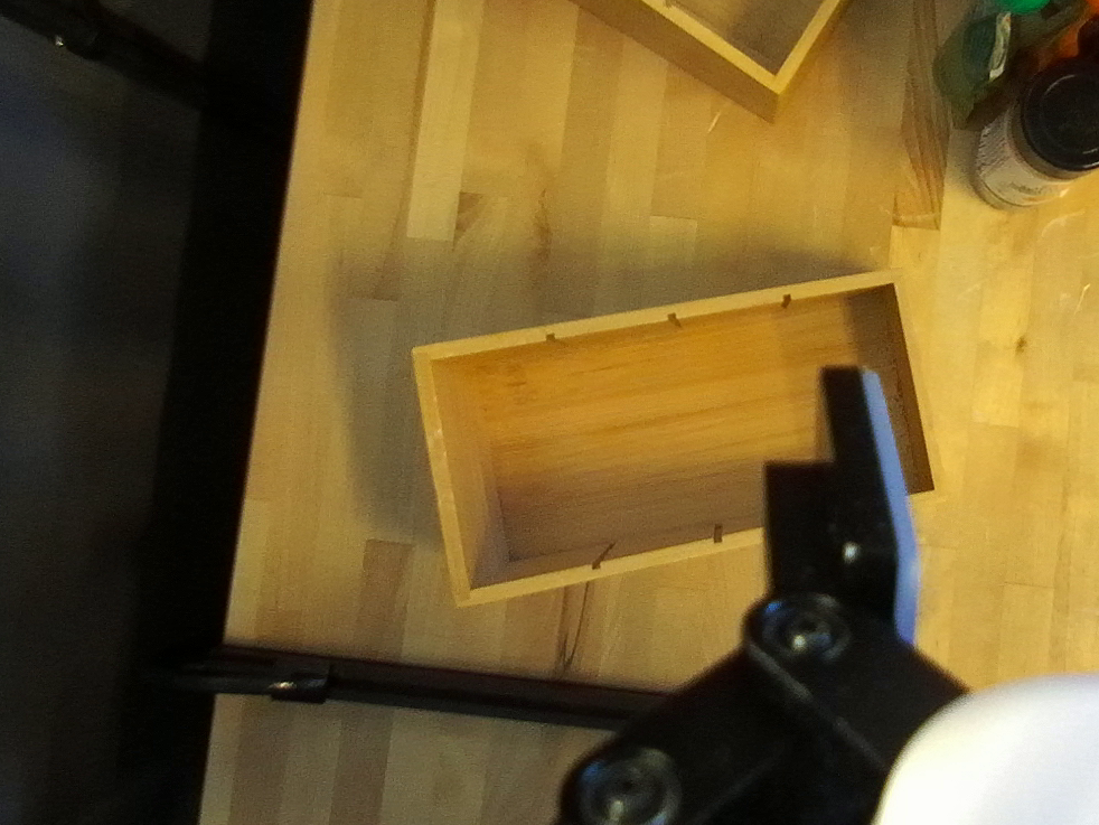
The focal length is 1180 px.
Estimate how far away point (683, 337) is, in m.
0.673
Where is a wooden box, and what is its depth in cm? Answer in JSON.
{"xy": [610, 422], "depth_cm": 67.0}
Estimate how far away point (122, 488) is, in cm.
81.3
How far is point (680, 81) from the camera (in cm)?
69.4
